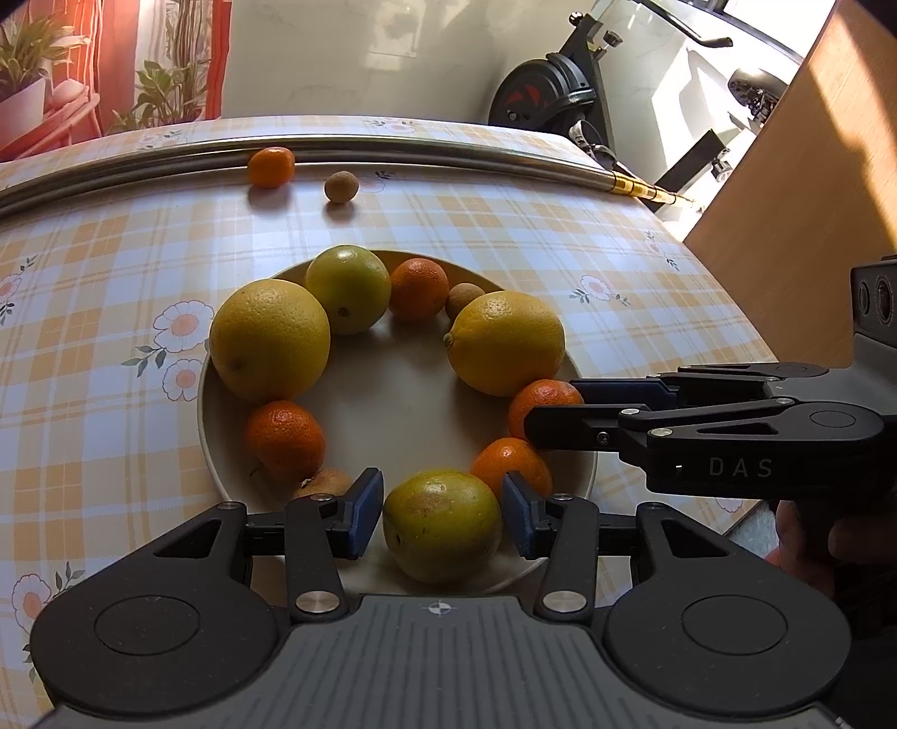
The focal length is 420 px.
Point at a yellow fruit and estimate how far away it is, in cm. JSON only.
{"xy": [505, 340], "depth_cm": 19.9}
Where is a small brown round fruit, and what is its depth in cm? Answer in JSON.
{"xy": [341, 185], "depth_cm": 29.5}
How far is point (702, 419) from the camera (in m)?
0.126
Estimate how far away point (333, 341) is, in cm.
22.3
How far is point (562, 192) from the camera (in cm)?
43.7
